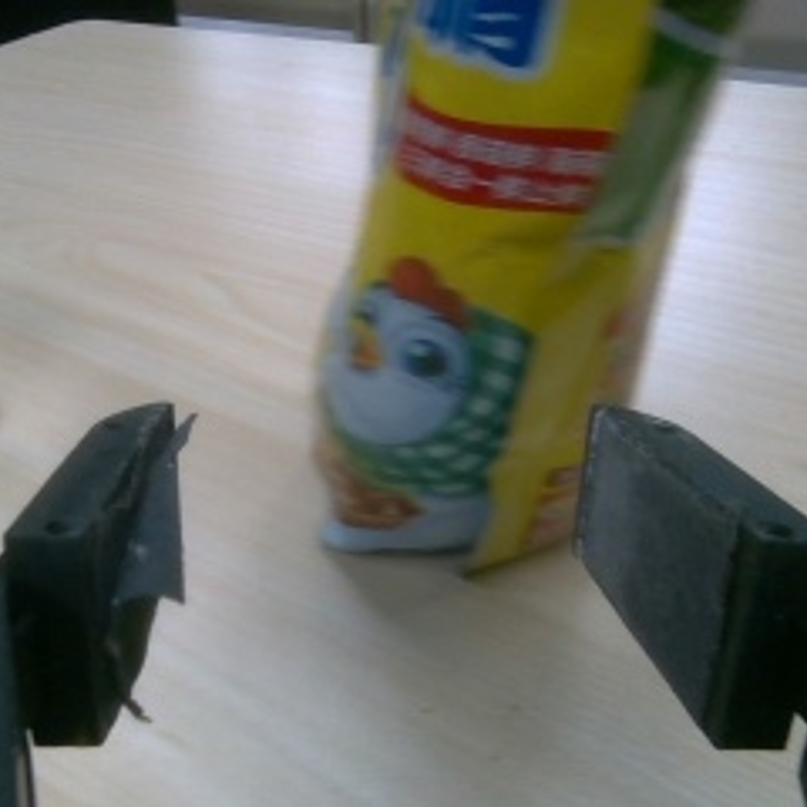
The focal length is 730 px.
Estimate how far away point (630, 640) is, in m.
0.173
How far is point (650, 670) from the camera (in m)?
0.167
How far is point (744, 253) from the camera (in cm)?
29.8
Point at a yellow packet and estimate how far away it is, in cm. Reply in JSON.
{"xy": [543, 92], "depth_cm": 9.6}
